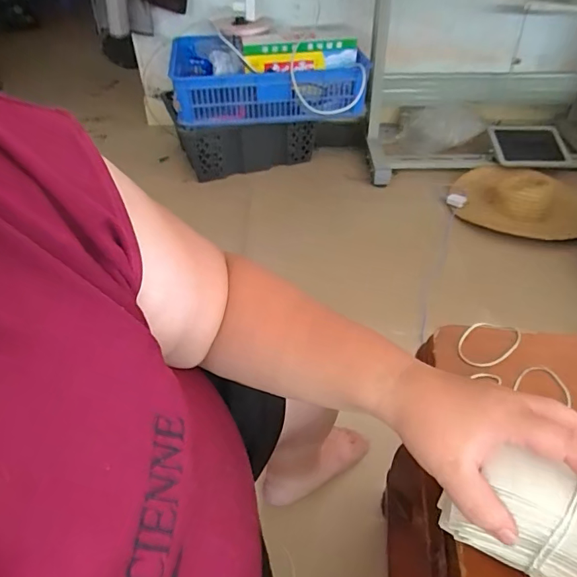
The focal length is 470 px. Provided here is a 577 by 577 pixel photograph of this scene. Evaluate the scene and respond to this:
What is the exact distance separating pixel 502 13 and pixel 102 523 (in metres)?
1.92

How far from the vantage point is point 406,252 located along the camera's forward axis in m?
1.52

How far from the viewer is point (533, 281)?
133.6 centimetres

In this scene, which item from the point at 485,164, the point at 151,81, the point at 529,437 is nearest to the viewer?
the point at 529,437

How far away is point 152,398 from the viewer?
0.796 ft

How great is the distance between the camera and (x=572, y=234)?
131.0 centimetres

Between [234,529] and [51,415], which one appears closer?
[51,415]

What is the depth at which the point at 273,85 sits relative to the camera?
52.50 inches

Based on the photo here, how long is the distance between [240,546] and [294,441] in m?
0.26

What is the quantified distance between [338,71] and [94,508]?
1.36 metres

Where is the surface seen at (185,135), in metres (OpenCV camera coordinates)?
(-0.301, -0.448, 1.372)

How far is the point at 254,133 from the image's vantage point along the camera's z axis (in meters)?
1.41

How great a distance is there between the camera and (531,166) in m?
1.57

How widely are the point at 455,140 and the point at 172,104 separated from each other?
3.160 ft

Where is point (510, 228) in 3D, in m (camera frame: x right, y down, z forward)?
(0.649, -0.176, 1.358)

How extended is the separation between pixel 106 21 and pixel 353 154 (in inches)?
34.85

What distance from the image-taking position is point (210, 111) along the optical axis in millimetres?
1348

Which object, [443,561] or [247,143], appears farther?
[247,143]

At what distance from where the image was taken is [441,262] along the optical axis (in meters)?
1.46

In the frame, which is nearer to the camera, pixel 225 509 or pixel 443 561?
pixel 225 509

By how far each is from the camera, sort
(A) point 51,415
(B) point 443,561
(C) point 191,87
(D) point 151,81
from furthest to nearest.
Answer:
(D) point 151,81 → (C) point 191,87 → (B) point 443,561 → (A) point 51,415

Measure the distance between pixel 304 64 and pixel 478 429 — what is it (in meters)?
1.33

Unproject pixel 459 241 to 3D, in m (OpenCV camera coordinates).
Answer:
(0.520, -0.142, 1.411)
